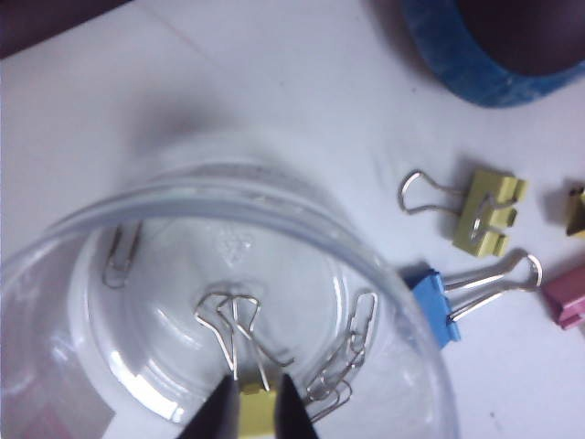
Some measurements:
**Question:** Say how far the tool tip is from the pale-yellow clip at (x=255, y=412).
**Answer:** approximately 4.3 cm

